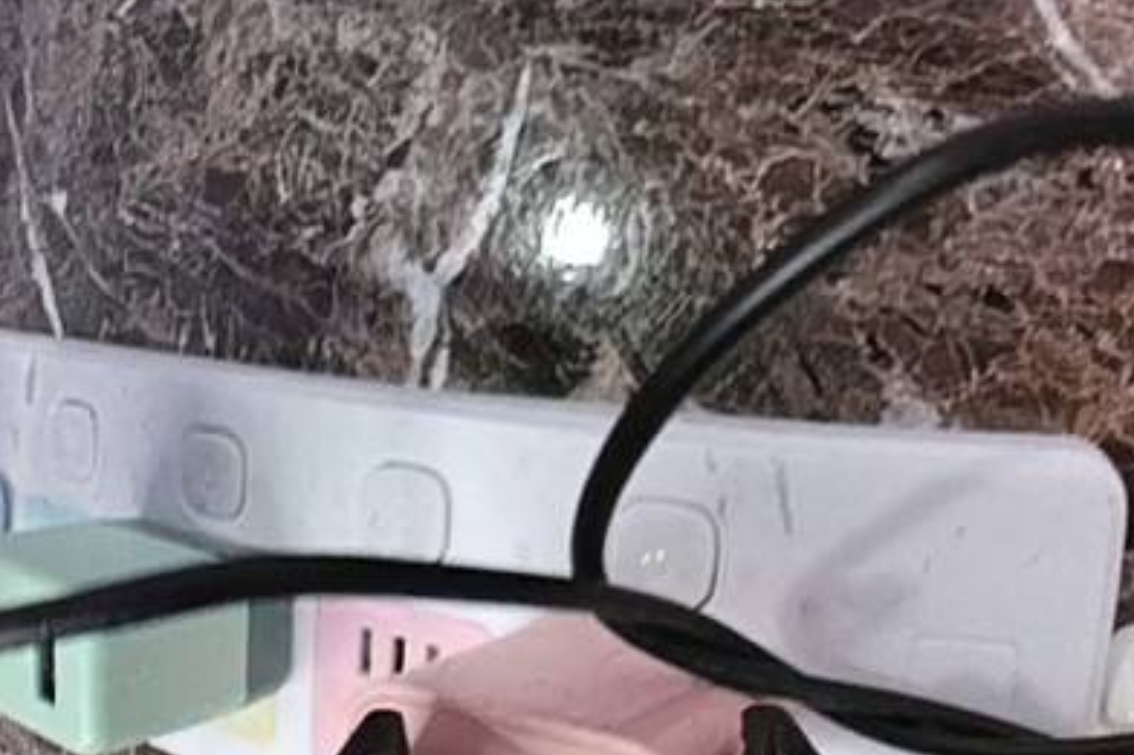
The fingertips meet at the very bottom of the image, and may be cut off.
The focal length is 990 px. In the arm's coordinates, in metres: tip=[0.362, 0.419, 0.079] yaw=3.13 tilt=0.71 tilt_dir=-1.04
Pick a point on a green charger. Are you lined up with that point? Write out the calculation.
Green charger: at (94, 695)
Going straight down, the gripper lands at: (576, 753)
Error right in the picture ≈ -0.071 m
Error up in the picture ≈ -0.007 m (as if seen from straight overhead; perspective puts the point's pixel above the landing spot)
Picture right, in the arm's axes = (cos(yaw), sin(yaw)) = (cos(3.13), sin(3.13)) = (-1.000, 0.012)
Picture up, in the arm's axes = (-sin(yaw), cos(yaw)) = (-0.012, -1.000)
Move = error right × picture right + error up × picture up = -0.071 × (-1.000, 0.012) + (-0.007) × (-0.012, -1.000) = (0.071, 0.006) m
New position = tip + move = (0.362, 0.419) + (0.071, 0.006) = (0.433, 0.425) m
Distance to move = √(0.071² + 0.006²) = 0.071 m
Lined up (within 0.02 m)? 0.071 ≥ 0.02, so no
